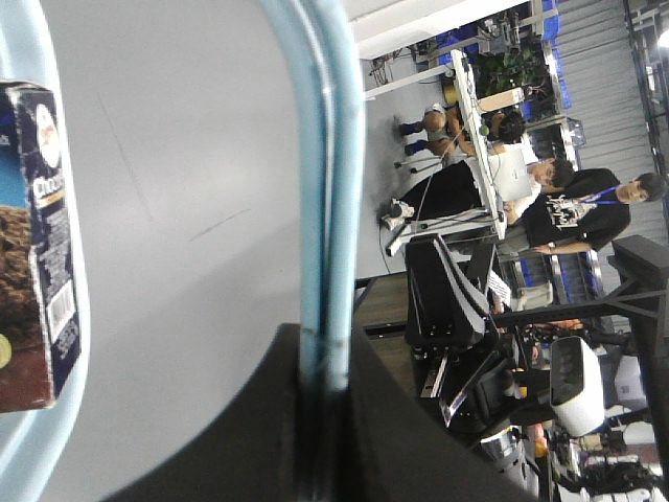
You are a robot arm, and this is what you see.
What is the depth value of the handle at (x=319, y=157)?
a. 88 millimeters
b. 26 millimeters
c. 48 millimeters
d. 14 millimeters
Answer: a
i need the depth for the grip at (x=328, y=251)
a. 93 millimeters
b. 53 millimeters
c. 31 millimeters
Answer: a
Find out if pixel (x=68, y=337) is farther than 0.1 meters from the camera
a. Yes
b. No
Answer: a
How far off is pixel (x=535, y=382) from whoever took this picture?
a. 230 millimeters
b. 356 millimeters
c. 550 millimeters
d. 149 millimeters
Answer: b
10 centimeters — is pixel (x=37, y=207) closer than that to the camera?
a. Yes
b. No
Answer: b
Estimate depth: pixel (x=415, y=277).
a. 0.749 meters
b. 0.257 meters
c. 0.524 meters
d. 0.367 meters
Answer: d
